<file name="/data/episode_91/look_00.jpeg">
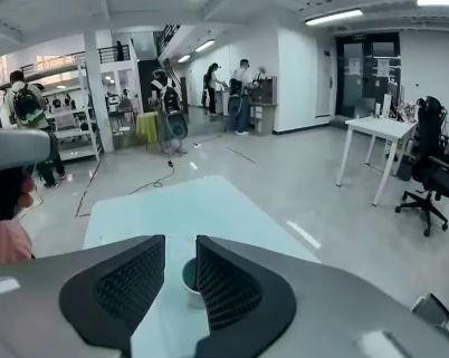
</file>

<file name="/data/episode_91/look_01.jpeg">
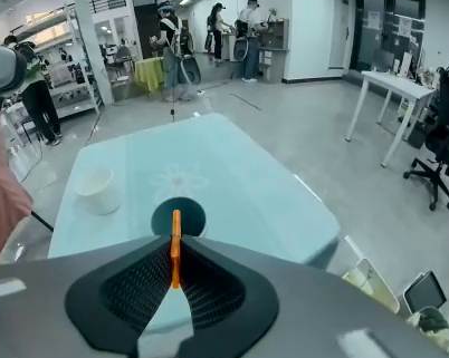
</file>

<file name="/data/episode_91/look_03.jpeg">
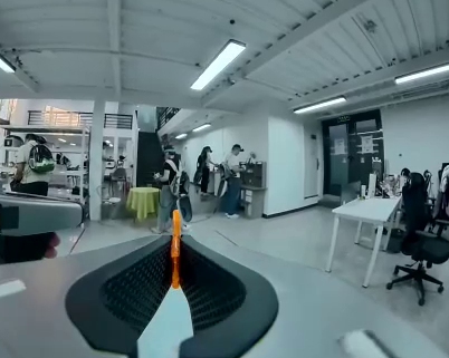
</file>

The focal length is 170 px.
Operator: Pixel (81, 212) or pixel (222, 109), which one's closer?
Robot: Pixel (81, 212).
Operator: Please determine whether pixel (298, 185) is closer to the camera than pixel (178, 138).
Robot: Yes.
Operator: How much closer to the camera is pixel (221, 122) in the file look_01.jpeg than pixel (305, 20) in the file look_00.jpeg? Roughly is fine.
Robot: 1.9 m.
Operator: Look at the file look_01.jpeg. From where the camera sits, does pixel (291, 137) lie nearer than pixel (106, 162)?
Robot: No.
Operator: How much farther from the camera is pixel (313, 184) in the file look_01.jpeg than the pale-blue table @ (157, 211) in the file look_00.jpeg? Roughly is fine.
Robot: 0.8 m.
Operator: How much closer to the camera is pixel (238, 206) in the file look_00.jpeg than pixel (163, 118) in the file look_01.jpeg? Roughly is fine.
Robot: 1.5 m.
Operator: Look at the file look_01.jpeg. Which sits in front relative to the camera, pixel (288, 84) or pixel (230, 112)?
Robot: Pixel (230, 112).
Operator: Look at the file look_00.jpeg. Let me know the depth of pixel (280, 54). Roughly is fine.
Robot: Approximately 3.0 m.
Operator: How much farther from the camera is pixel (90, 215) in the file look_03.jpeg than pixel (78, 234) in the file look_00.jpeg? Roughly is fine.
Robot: 1.7 m.
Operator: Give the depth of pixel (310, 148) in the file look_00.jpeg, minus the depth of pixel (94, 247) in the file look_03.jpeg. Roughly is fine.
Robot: 1.2 m.
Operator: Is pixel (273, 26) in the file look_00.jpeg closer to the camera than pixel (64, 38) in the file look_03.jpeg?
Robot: No.
